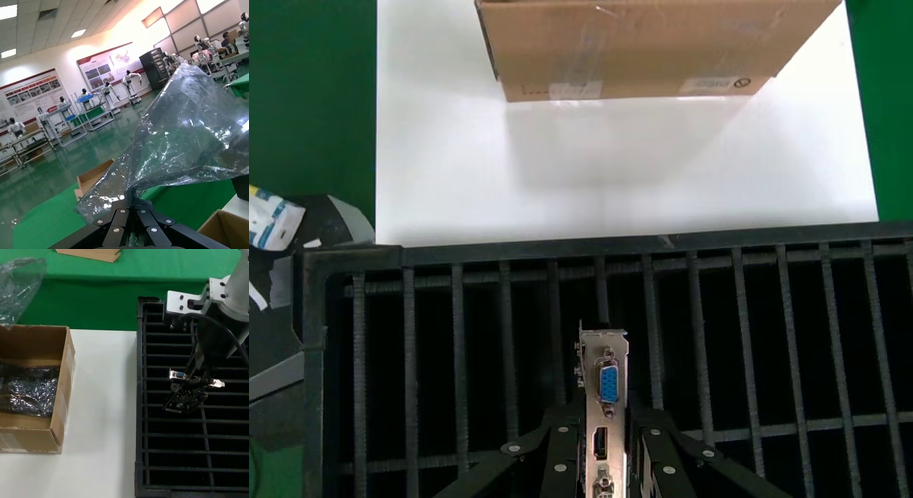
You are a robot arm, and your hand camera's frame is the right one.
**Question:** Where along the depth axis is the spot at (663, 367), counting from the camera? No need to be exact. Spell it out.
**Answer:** thirty-six centimetres

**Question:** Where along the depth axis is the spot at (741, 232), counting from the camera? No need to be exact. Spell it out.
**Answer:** thirty-three centimetres

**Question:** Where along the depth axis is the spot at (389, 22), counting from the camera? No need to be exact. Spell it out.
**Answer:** forty-eight centimetres

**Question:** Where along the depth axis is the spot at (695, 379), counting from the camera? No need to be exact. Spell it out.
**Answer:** thirty-four centimetres

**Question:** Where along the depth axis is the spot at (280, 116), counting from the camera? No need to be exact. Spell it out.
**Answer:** one hundred ten centimetres

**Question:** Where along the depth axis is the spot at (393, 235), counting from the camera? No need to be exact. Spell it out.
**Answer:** forty-five centimetres

